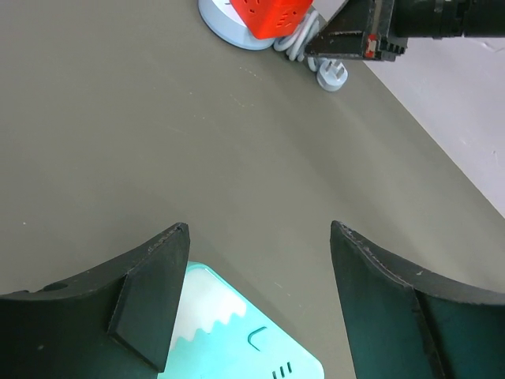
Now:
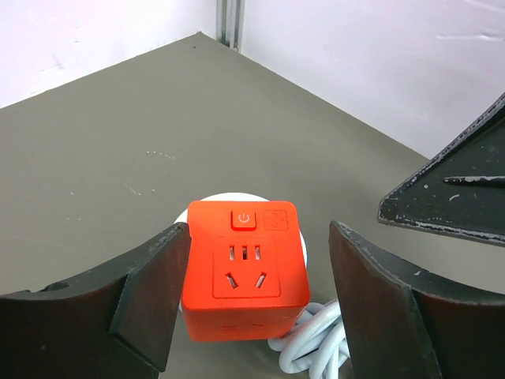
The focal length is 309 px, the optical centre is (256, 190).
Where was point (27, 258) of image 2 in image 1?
[175, 144]
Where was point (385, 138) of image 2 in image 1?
[394, 100]
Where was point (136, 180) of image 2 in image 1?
[239, 93]
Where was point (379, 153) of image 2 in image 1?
[391, 111]
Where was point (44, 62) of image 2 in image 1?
out of view
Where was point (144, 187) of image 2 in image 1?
[245, 101]
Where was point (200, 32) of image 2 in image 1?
out of view
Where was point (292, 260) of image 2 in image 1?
moved
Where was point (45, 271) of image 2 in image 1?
[193, 157]
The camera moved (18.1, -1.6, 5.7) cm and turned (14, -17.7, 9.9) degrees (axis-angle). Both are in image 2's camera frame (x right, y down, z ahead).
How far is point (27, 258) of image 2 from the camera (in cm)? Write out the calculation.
Same point in image 1: (175, 144)
Lens distortion: small
With the camera's turn undone = (175, 144) rotated by (-14, 17.7, -9.9) degrees = (272, 226)
Shift in x = 272 − 27 = 245 px
Pixels from centre = 272 − 256 = 16 px
Depth = (focal length × move right − pixels from centre × move ahead) ÷ shift = (309 × 18.1 − 16 × 5.7) ÷ 245 = (5592.9 − 91.2) ÷ 245 = 5501.7 ÷ 245 = 22.5 cm
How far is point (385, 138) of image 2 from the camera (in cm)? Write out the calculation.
Same point in image 1: (394, 100)
Lens distortion: small
With the camera's turn undone = (394, 100) rotated by (-14, 17.7, -9.9) degrees = (503, 134)
Shift in x = 503 − 385 = 118 px
Pixels from centre = 503 − 256 = 247 px
Depth = (focal length × move right − pixels from centre × move ahead) ÷ shift = (309 × 18.1 − 247 × 5.7) ÷ 118 = (5592.9 − 1407.9) ÷ 118 = 4185 ÷ 118 = 35.5 cm
